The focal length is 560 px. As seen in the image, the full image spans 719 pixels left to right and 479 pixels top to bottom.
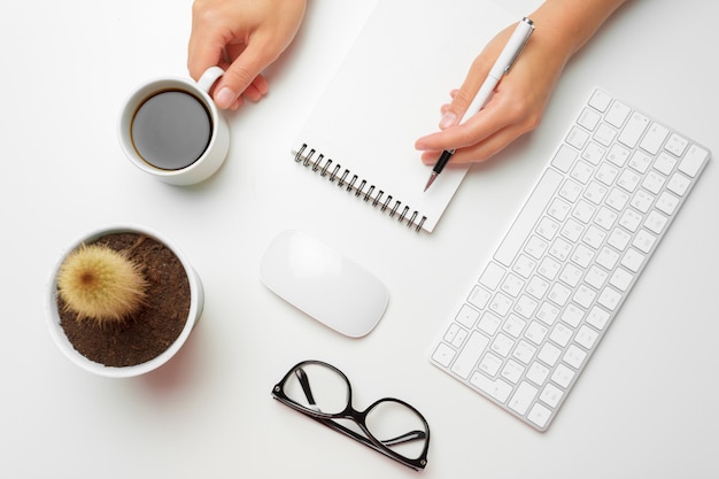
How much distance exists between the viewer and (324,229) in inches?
27.1

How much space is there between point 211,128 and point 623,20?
533 mm

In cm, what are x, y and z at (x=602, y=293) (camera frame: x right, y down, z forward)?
(29, 7, 67)

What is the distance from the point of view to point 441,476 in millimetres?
669

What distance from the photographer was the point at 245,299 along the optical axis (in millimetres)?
681

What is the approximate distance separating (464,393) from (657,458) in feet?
0.83

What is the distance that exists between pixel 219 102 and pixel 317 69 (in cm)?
14

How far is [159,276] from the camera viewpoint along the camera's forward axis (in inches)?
21.7

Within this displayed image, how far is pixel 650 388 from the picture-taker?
69 cm

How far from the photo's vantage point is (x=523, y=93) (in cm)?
65

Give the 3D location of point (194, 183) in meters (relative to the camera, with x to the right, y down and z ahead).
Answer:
(-0.20, -0.07, 0.68)

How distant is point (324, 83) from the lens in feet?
2.30

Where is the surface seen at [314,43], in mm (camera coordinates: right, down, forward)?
(-58, -250, 707)

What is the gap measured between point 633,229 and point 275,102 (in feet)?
1.54

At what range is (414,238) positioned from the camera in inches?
27.1

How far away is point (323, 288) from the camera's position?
26.0 inches

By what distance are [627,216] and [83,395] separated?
2.28 ft

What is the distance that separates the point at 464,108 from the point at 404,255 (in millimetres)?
191
